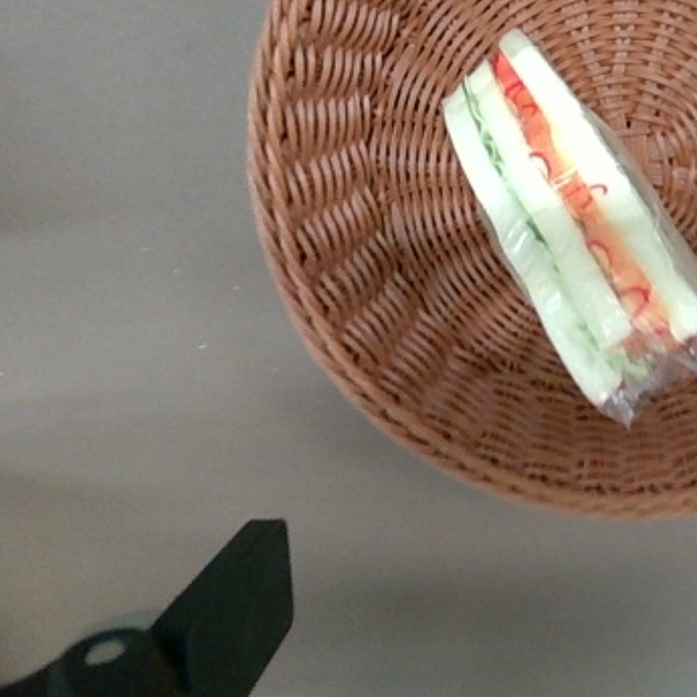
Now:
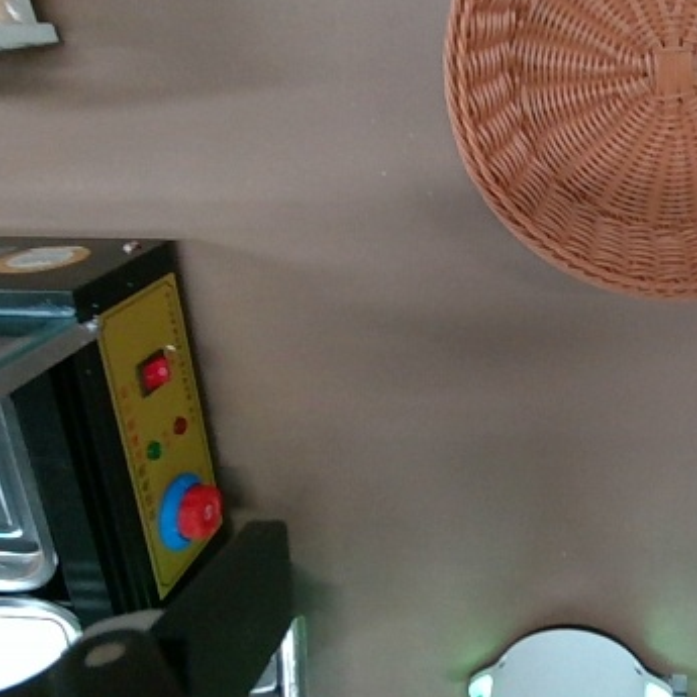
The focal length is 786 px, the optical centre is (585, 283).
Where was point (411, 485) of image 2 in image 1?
out of view
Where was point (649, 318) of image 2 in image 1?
[620, 526]
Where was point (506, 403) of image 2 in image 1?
[420, 661]
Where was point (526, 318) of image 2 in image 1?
[436, 539]
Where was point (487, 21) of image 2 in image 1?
[319, 112]
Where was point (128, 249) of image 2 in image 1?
out of view
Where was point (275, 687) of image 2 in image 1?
out of view
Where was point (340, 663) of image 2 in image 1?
out of view
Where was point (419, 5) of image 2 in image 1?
[226, 95]
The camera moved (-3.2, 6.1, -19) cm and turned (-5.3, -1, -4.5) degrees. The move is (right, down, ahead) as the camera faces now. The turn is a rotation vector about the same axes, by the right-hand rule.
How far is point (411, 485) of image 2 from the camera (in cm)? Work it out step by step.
Same point in image 1: out of view, so can't triangulate
Depth by eye ≈ 66.3 cm
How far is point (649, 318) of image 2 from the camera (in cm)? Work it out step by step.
Same point in image 1: (620, 526)
Lens distortion: small
Corrected for the turn = (620, 526) rotated by (5.3, 1, 4.5) degrees = (617, 451)
Parallax in y = 451 - 318 = 133 px
Pixels from centre = 451 - 283 = 168 px
Depth = (focal length × move down - pixels from centre × move ahead) / parallax = (786 × 6.1 - 168 × (-19)) / 133 = (4794.6 - (-3192)) / 133 = 7986.6 / 133 = 60.0 cm
